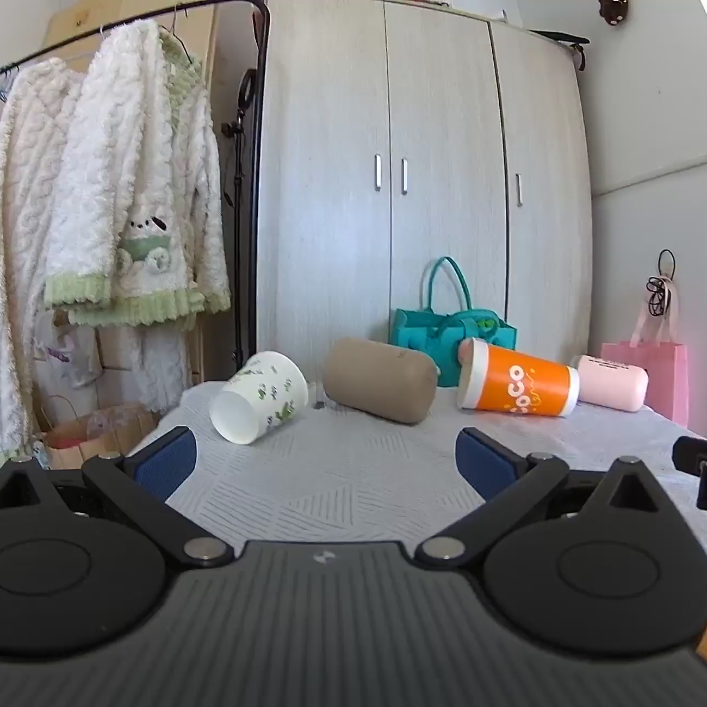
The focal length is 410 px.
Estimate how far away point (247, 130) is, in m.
1.15
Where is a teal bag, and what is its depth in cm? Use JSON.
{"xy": [420, 330], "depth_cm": 85.7}
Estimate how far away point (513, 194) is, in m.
1.03
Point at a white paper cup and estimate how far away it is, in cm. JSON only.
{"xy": [266, 394], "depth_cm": 34.6}
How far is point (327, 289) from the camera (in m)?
1.03
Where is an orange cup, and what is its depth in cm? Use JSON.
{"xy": [499, 379], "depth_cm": 39.8}
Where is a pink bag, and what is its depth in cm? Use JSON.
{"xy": [665, 359], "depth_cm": 69.3}
